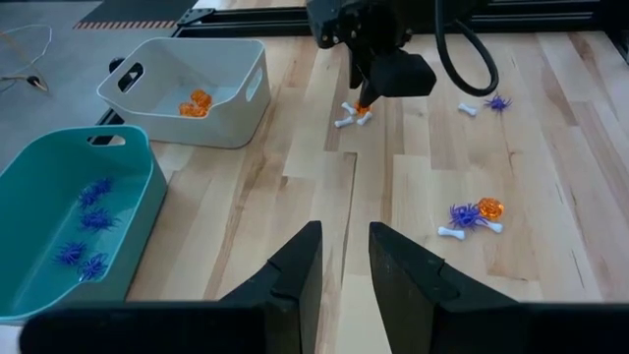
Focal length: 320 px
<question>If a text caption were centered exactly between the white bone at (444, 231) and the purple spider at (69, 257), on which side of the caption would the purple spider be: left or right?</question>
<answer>Left.</answer>
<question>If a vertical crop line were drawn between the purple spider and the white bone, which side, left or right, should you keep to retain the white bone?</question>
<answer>Right.</answer>
